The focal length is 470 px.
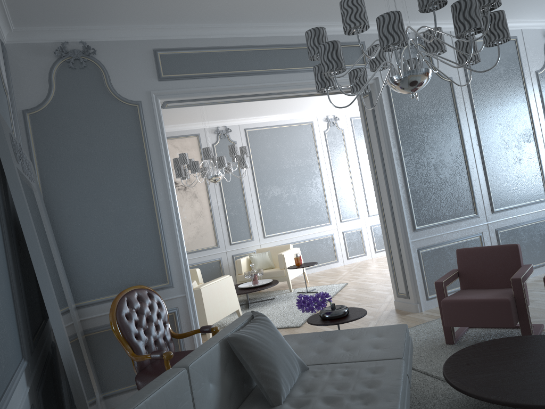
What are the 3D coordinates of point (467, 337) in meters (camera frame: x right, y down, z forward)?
(1.42, 1.03, 3.45)

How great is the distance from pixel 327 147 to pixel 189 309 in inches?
209

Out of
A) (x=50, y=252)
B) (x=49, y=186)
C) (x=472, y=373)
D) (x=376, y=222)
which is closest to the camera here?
(x=472, y=373)

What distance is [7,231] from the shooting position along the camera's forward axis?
1.93 m

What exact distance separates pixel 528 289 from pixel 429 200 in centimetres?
127

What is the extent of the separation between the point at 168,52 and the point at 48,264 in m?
2.04

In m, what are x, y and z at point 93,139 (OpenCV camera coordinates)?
(-1.32, -0.42, 3.47)

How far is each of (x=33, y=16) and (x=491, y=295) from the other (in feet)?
11.8

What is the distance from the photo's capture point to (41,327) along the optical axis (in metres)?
2.62

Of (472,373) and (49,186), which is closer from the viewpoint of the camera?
(472,373)

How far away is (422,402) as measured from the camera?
2.56 meters

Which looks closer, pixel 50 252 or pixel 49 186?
pixel 50 252

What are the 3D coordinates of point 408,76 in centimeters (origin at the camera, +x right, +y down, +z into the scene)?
(68, -60, 237)

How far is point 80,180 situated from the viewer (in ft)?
11.2

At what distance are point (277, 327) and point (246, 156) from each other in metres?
2.33

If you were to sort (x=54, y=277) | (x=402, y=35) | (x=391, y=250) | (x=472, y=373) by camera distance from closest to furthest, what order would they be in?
(x=402, y=35)
(x=472, y=373)
(x=54, y=277)
(x=391, y=250)

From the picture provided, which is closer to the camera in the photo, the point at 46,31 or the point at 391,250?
the point at 46,31

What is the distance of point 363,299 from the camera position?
538 centimetres

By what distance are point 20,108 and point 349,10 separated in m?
2.44

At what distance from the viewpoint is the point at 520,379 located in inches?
83.2

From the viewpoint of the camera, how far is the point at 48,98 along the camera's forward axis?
11.0 ft

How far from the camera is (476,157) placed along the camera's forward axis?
15.8ft

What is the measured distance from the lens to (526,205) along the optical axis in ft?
16.4
